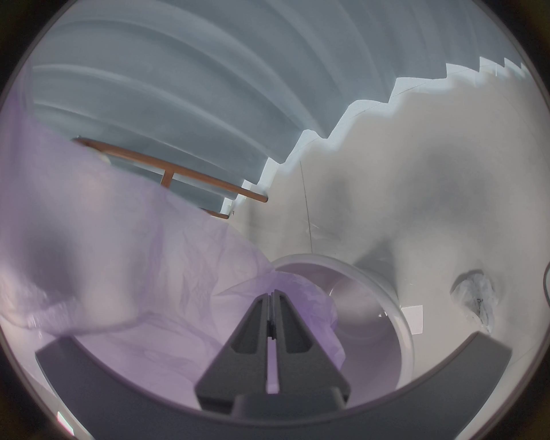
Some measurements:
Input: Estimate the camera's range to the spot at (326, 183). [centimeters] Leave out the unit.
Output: 43.8
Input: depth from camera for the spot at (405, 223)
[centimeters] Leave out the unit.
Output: 25.8
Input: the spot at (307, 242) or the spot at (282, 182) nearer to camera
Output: spot at (307, 242)
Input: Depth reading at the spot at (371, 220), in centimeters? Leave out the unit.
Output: 31.8
